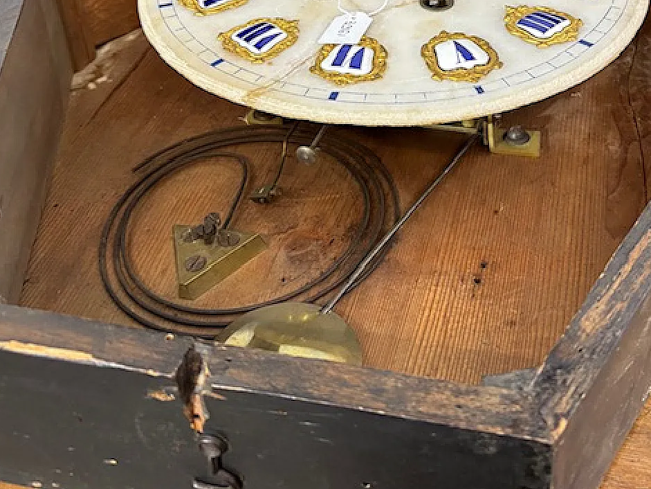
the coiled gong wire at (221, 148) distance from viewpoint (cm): 76.2
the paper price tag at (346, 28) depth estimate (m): 0.712
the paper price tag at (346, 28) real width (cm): 1.4
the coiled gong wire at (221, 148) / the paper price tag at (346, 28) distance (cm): 9.7
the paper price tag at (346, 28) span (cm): 2.6
